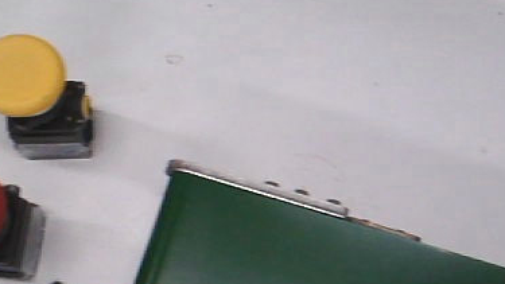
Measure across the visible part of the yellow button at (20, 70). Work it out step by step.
Actual size ~ 3.6 cm
Endpoints: (20, 35), (20, 116)
Size in pixels = 116 - 35 = 81 px
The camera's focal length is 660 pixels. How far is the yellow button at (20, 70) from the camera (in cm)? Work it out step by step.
Depth = focal length * actual size / size in pixels = 660 * 3.6 / 81 = 29.3 cm
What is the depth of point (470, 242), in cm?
35.4
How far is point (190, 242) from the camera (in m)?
0.27
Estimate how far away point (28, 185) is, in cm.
34.3
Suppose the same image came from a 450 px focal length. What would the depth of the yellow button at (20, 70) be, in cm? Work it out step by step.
Depth = focal length * actual size / size in pixels = 450 * 3.6 / 81 = 20.0 cm
